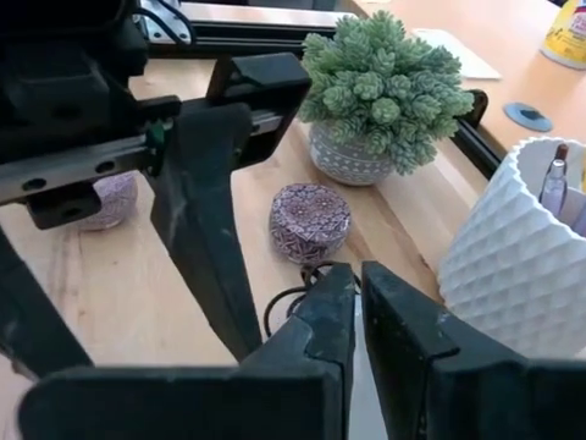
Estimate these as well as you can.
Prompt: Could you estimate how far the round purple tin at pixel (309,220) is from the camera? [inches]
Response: 11.2 inches.

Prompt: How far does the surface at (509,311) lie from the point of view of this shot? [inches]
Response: 9.5 inches.

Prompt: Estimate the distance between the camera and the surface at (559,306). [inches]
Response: 8.6 inches.

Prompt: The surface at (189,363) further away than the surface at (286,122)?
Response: Yes.

